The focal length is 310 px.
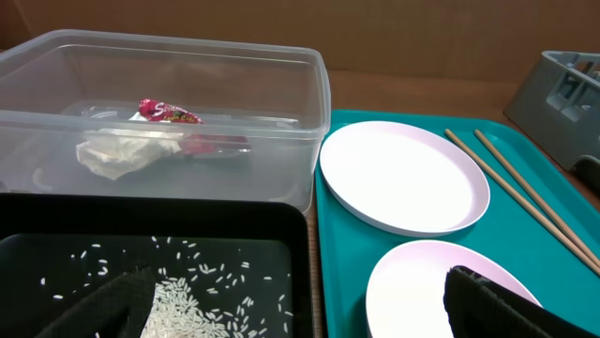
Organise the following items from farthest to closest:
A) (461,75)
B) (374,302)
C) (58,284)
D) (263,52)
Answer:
(461,75)
(263,52)
(58,284)
(374,302)

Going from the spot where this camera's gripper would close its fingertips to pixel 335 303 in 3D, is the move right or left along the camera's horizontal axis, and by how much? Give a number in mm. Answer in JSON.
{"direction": "right", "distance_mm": 27}

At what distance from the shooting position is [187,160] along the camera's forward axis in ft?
0.840

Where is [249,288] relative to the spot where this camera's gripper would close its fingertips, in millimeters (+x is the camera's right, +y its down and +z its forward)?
(-40, 60, 145)

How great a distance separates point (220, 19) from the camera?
1.759ft

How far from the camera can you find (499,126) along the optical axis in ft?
1.459

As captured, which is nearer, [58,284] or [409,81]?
[58,284]

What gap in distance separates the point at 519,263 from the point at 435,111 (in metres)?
0.287

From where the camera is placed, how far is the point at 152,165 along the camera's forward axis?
263mm

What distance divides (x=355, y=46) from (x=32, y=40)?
47.0cm

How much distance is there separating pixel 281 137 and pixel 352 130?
0.178m

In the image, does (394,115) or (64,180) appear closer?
(64,180)

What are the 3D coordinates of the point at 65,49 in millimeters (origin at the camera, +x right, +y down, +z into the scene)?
(-275, -141, 351)

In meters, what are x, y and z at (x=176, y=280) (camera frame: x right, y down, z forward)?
(-0.099, 0.087, 0.239)

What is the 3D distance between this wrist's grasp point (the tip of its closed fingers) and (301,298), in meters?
0.149

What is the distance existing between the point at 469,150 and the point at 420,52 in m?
0.262

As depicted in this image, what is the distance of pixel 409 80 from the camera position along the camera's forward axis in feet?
1.924

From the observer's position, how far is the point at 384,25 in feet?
1.785

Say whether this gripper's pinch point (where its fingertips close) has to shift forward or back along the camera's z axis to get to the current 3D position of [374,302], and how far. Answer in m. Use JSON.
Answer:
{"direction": "forward", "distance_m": 0.100}

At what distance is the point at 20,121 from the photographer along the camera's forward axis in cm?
21.6

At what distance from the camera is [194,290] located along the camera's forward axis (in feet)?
0.768

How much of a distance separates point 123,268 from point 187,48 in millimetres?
255

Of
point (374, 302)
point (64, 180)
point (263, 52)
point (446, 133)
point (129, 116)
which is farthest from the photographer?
point (446, 133)

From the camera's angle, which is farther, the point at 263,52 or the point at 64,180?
the point at 263,52

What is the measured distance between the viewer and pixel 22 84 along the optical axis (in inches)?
12.18

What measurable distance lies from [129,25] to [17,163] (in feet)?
1.255

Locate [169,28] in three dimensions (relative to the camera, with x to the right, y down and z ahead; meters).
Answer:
(-0.239, -0.256, 0.547)
